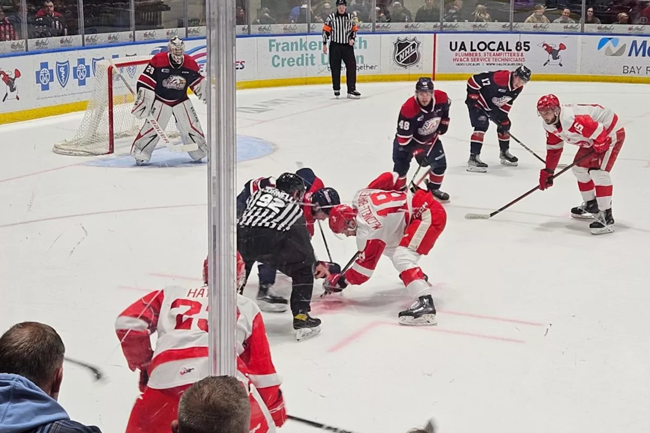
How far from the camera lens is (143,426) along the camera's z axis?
13.3 feet

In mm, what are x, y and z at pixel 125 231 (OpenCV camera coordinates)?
(-877, 67, 8398)

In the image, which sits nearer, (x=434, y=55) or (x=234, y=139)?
(x=234, y=139)

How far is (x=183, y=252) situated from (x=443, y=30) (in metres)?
14.3

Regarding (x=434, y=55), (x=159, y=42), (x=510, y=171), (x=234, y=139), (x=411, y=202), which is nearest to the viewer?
(x=234, y=139)

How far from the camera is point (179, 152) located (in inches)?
405

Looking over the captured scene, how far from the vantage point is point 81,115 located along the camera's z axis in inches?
508

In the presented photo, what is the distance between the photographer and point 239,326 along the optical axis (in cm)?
391

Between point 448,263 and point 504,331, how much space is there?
166 cm

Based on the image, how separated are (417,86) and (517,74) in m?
2.07

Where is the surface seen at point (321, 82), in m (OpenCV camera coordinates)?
(-0.03, -1.36, 19.42)

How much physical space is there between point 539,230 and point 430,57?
470 inches

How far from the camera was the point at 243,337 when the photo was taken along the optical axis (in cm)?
396

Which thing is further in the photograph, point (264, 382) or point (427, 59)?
point (427, 59)

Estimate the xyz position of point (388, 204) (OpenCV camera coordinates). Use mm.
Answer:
(225, -43, 6754)

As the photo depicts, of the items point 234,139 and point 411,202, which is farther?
point 411,202

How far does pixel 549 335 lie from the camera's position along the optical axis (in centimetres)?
653

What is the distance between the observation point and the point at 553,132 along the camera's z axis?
31.4 ft

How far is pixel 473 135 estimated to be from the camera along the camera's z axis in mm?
12766

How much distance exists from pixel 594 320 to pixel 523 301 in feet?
1.61

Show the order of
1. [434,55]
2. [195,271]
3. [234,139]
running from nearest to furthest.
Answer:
1. [234,139]
2. [195,271]
3. [434,55]

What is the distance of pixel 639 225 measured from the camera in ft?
31.7

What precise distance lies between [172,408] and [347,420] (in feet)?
3.88
